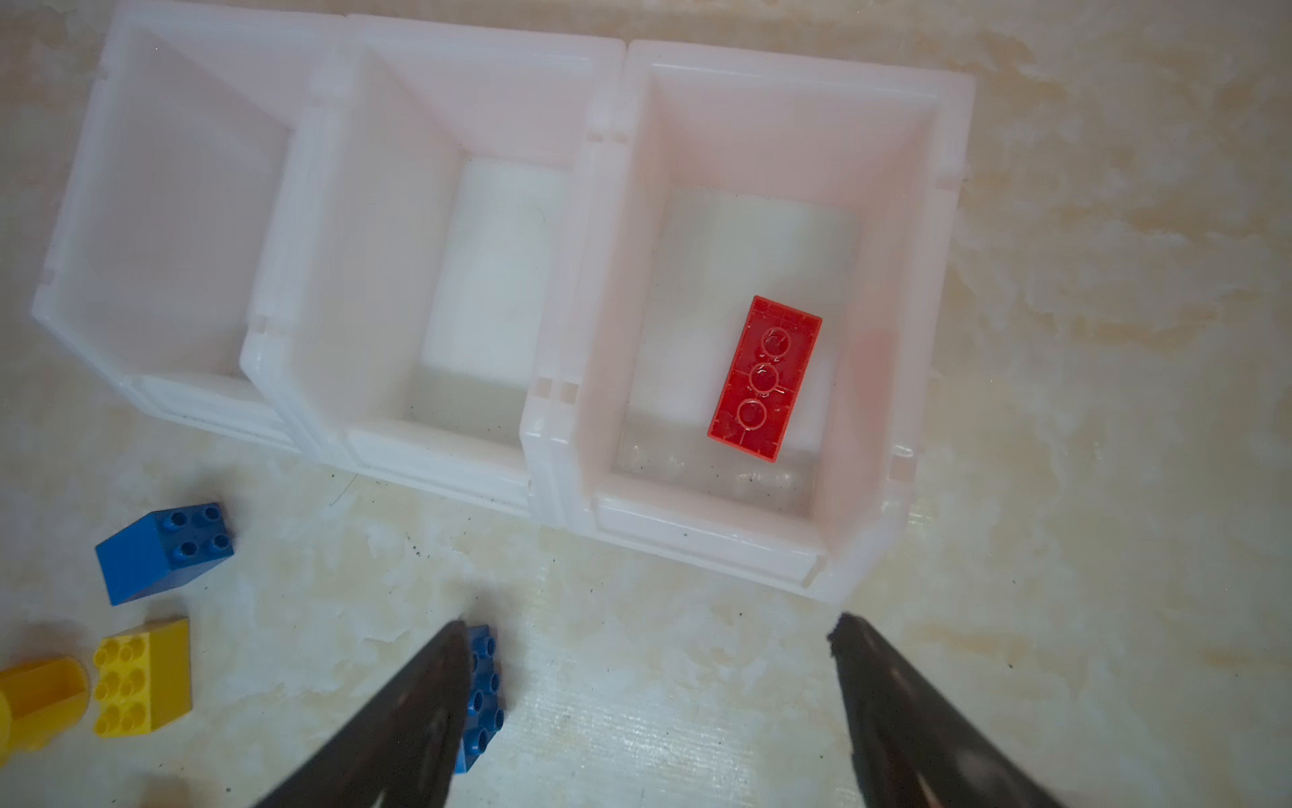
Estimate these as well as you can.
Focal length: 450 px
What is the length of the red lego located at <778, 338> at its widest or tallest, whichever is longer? 6.3 centimetres
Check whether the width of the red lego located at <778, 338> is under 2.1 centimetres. No
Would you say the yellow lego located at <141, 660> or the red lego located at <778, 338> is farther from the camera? The yellow lego
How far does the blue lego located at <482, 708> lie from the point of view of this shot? 21.9 centimetres
